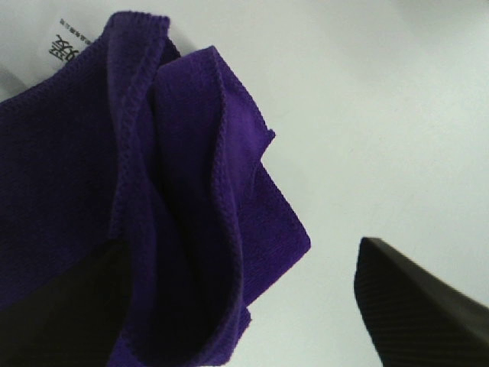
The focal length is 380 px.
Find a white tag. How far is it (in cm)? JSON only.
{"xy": [60, 48], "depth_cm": 17.5}
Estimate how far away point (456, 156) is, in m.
0.287
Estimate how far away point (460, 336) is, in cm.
6.9
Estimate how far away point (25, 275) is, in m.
0.155
